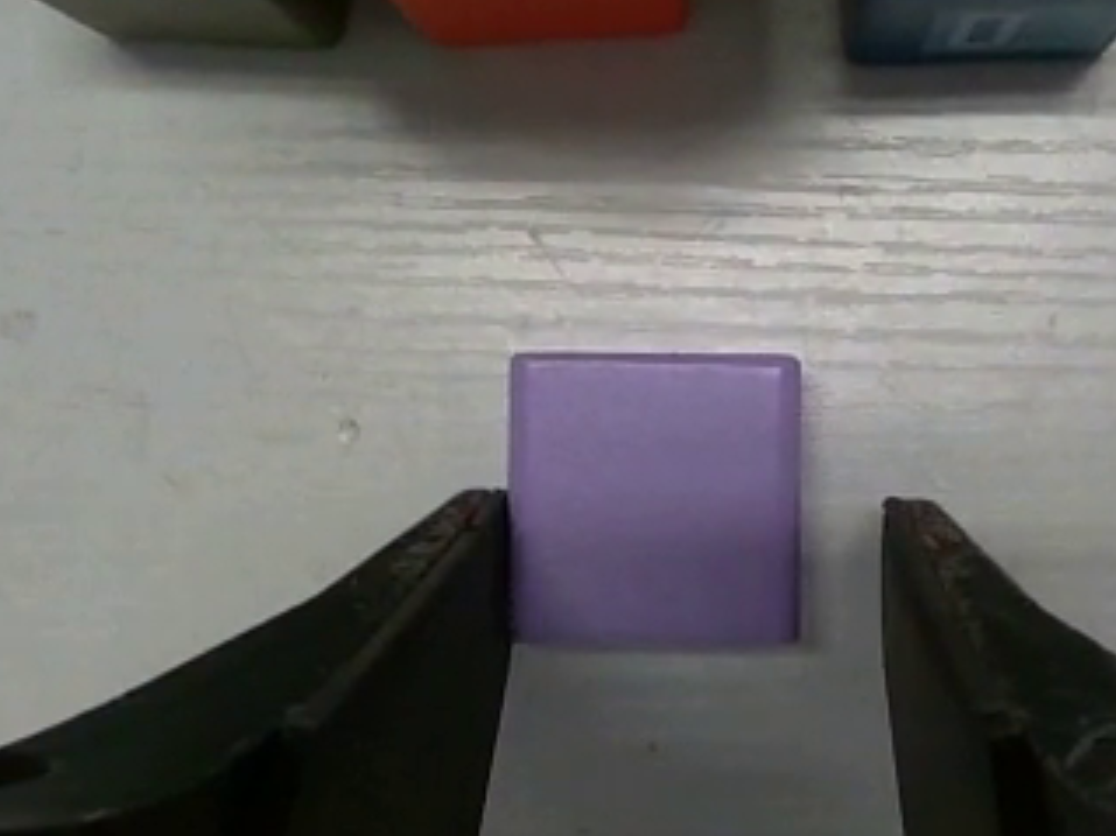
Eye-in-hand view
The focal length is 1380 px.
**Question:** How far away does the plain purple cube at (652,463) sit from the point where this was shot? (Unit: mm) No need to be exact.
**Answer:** 143 mm

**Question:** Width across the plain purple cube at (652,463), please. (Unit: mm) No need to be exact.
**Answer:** 30 mm

